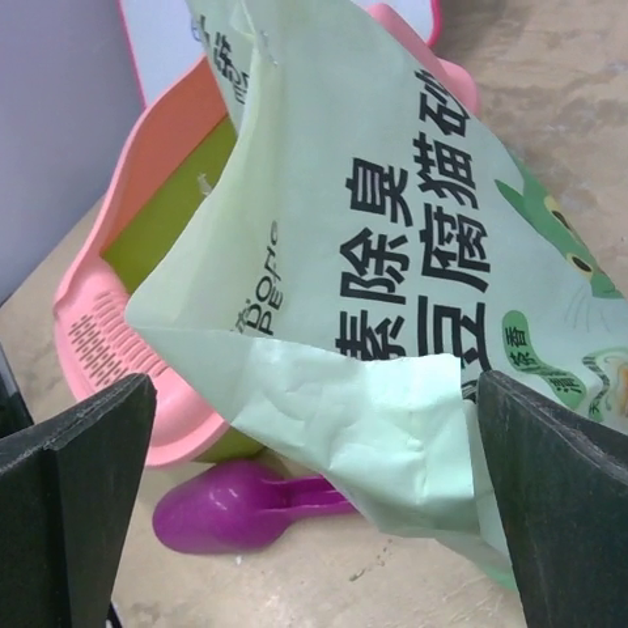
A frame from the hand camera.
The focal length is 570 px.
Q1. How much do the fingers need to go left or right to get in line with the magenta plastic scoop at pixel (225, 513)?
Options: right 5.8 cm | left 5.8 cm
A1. left 5.8 cm

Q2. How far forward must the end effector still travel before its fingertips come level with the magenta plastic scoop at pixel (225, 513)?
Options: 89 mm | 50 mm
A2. 50 mm

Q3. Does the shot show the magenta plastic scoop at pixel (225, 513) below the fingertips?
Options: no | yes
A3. yes

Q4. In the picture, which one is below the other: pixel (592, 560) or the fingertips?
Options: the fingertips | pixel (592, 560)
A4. pixel (592, 560)

